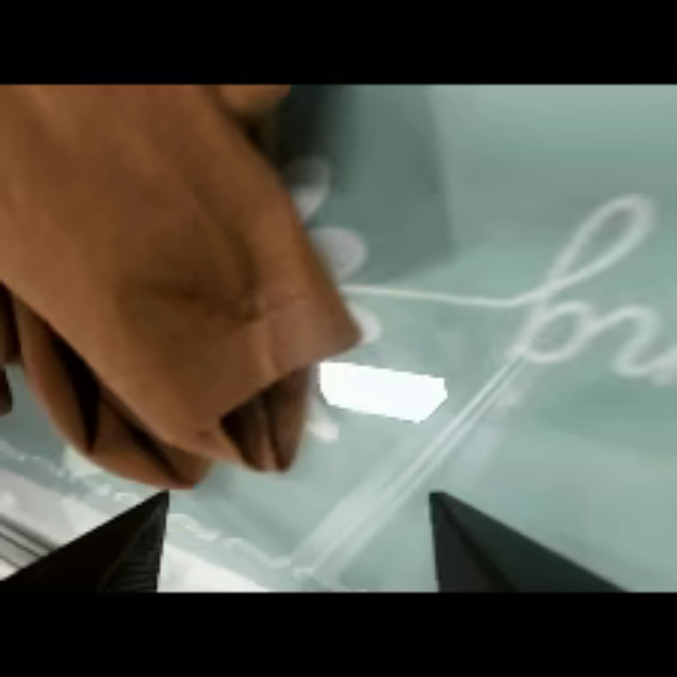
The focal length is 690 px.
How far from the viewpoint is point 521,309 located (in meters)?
0.160

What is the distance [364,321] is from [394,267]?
0.021 meters

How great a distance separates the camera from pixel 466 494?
0.202 metres

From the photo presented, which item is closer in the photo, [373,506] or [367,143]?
[367,143]

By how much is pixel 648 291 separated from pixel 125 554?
12.4 cm

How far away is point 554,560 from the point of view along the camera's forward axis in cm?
14.7

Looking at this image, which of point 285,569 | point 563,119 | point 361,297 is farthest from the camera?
point 285,569

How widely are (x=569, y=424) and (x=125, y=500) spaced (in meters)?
0.238

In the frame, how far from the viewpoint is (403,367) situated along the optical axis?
0.192m

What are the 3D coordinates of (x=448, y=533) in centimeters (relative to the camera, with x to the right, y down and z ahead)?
(4.0, 4.1, 17.8)

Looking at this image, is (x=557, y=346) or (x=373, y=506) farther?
(x=373, y=506)

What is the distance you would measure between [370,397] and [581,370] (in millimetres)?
65

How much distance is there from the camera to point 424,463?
0.677 feet

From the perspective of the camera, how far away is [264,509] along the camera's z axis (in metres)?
0.277

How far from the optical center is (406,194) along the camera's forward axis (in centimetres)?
16.3

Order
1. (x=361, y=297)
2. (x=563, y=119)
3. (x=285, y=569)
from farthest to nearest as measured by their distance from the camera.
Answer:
(x=285, y=569), (x=361, y=297), (x=563, y=119)

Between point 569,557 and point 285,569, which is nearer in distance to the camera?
point 569,557

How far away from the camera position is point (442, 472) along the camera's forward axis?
20.4cm

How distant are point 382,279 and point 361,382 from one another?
3.7 cm

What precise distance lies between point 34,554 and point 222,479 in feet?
0.911

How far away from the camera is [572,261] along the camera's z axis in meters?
0.146

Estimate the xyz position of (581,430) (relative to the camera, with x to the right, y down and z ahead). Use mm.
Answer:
(69, 13, 167)

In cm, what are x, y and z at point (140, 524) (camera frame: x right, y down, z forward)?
(-3.7, 3.6, 16.7)
